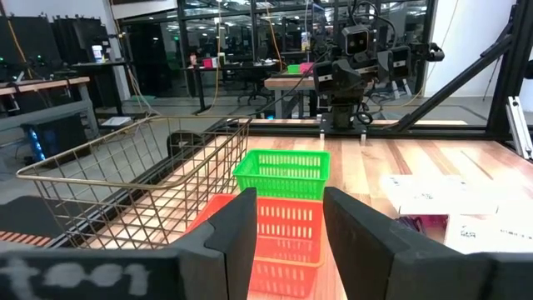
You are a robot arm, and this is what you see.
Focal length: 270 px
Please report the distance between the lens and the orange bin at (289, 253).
13.3 in.
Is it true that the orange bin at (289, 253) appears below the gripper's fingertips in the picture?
Yes.
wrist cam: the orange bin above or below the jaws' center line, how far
Down: 7.0 in.
